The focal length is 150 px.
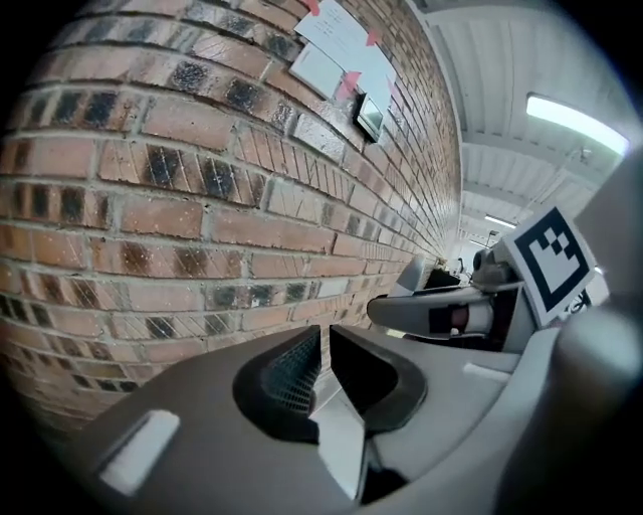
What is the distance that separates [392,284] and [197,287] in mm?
800

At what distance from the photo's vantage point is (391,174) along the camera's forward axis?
1.321ft

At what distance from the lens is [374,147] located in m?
0.317

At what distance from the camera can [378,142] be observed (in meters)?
0.320

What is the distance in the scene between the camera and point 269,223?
23.4 centimetres

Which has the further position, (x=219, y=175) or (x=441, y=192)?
(x=441, y=192)

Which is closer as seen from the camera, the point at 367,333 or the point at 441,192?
the point at 367,333

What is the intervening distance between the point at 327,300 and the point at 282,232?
0.794 ft

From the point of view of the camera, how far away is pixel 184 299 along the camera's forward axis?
0.179 metres

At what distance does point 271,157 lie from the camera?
0.195 m

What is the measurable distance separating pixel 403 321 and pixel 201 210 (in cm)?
25.9

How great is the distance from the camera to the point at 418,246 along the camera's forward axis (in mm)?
874

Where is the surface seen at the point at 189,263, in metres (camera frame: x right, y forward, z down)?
(-0.186, 0.173, 0.011)

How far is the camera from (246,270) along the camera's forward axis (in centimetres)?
23.6

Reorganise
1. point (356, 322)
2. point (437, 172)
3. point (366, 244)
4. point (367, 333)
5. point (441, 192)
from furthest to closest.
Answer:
1. point (441, 192)
2. point (437, 172)
3. point (356, 322)
4. point (366, 244)
5. point (367, 333)

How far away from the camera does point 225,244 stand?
0.200 m

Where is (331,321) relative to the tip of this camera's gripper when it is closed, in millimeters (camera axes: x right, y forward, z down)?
(21, 364, 164)

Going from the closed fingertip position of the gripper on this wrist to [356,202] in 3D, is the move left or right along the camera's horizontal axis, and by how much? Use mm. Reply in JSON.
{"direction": "right", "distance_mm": 73}

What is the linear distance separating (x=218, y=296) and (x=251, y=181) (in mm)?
187

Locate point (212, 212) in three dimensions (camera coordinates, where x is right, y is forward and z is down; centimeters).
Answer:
(-14.7, 17.4, -5.7)

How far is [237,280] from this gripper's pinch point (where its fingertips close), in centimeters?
19.1

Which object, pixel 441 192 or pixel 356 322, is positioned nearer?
pixel 356 322

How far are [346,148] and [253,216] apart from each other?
0.227m

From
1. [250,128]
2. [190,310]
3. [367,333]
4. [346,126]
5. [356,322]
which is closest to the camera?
[367,333]

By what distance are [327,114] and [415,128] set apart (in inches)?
18.14

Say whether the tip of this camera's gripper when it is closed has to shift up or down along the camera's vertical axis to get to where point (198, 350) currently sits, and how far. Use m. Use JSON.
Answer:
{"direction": "down", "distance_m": 0.129}

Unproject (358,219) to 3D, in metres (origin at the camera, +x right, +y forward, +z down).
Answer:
(0.091, 0.374, -0.091)
